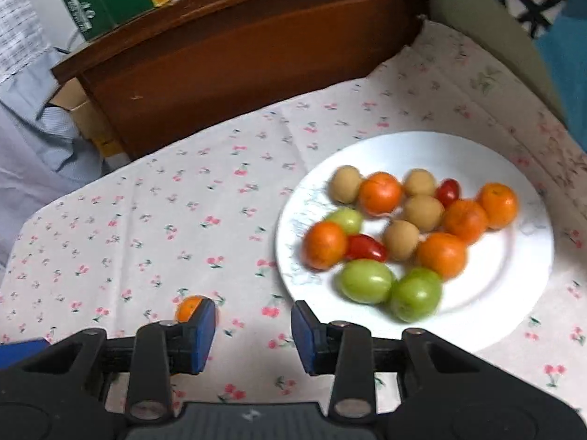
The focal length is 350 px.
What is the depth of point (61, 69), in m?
0.379
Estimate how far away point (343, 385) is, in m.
0.066
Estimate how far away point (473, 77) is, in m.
0.241
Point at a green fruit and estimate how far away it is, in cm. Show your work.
Pixel: (364, 281)
Edge pixels: (355, 302), (373, 260)
Span in the image = sqrt((373 - 355)^2 + (302 - 260)^2) = 46 px
Physical span: about 2.7 cm
Distance = focal length * physical span / span in the image = 350 * 2.7 / 46 = 20.5 cm
